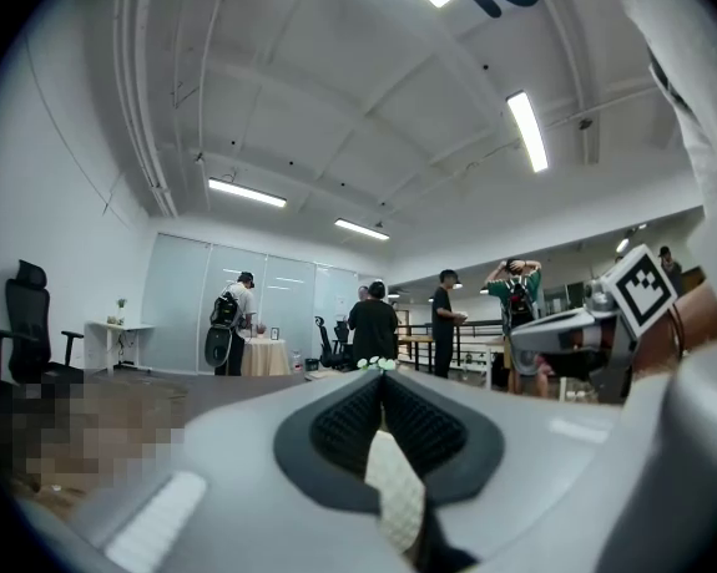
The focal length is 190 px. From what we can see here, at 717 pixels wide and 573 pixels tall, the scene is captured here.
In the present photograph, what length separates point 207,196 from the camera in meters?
2.63

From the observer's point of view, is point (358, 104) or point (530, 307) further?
point (358, 104)

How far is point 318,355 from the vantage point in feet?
12.48

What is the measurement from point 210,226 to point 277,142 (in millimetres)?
1985

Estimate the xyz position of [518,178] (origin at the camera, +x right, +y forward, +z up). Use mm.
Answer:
(3130, 2625, 2130)

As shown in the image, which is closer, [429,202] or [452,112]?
[452,112]

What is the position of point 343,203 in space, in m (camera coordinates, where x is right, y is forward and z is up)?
(-0.355, 3.987, 1.853)

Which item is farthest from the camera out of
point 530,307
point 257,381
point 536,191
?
point 536,191

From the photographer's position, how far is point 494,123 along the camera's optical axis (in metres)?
1.76

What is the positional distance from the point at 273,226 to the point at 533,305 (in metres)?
4.50

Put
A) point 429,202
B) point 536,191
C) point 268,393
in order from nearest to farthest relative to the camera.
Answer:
1. point 268,393
2. point 536,191
3. point 429,202

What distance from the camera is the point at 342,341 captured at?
3.52 m

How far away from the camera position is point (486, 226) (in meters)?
3.18

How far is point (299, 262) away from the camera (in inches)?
155.76

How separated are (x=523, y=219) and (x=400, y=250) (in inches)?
121.46

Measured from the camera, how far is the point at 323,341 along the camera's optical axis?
3.14 meters

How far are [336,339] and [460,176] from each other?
4.26 metres

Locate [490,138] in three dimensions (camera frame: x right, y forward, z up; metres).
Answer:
(2.049, 2.045, 2.339)

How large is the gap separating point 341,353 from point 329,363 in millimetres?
417

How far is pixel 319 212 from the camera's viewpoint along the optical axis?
4334 millimetres

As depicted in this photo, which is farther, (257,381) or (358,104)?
(358,104)

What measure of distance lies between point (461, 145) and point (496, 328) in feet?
14.04

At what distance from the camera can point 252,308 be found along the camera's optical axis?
2200 millimetres
